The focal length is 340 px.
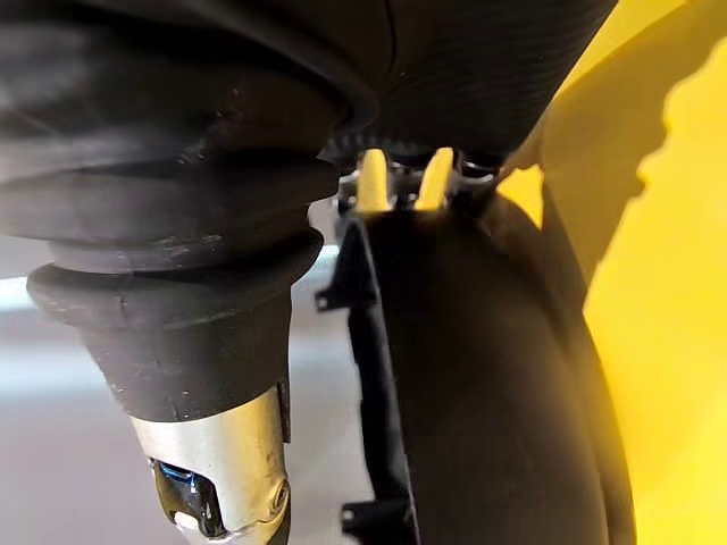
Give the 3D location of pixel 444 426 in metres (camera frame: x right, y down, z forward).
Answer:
(0.023, 0.035, 0.086)

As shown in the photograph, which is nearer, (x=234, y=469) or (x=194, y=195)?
(x=194, y=195)

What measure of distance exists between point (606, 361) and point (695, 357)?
0.036 metres

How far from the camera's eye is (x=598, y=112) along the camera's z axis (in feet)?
0.413

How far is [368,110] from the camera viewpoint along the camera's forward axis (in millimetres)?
70

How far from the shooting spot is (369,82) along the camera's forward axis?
65 mm

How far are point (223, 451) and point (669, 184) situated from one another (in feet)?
0.495

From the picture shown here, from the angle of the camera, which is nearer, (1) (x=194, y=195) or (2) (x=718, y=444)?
(1) (x=194, y=195)

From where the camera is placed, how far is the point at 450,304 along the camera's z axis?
10.6 cm

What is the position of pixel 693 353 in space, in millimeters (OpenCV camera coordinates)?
(82, 16, 81)

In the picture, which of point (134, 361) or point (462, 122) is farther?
point (462, 122)

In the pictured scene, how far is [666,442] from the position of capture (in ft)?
0.308

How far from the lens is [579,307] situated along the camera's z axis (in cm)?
12.6

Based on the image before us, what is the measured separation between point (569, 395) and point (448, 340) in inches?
1.38

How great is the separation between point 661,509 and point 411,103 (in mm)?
124

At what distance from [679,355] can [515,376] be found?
4.1 cm

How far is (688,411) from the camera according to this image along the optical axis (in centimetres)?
8.5

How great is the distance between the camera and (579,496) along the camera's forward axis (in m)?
0.087

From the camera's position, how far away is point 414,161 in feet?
0.417

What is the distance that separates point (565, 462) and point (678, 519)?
0.040 m

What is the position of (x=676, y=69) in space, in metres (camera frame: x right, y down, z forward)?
(0.102, -0.069, 0.105)
